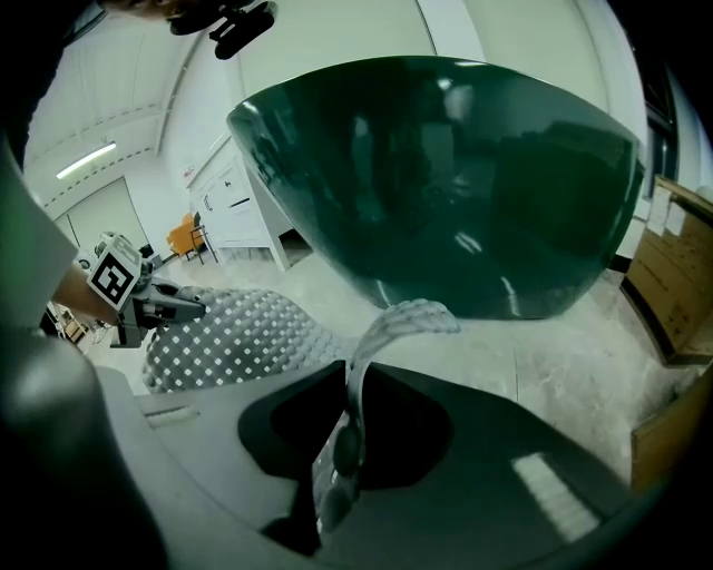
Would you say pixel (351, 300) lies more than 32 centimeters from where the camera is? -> yes
